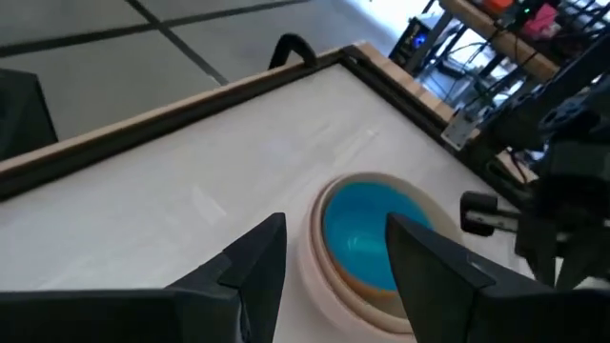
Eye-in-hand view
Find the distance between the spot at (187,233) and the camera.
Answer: Maybe 0.337m.
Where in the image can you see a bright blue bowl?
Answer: (367,229)
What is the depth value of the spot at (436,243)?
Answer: 0.079m from the camera.
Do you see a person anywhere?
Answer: nope
